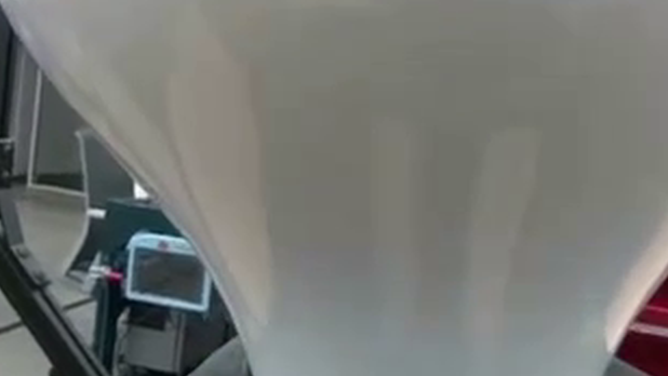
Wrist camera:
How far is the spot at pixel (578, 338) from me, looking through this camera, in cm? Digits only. 6.6
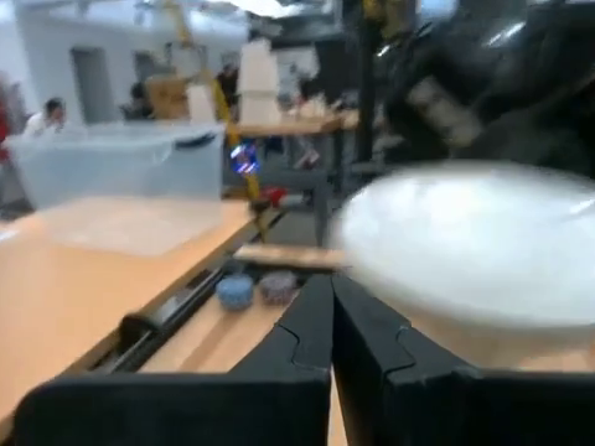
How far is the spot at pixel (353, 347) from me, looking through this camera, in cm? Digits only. 7.6
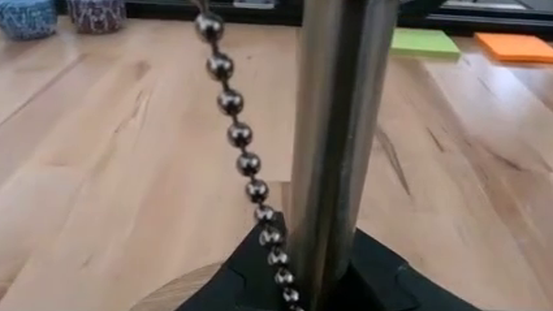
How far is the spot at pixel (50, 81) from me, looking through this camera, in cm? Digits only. 33.7
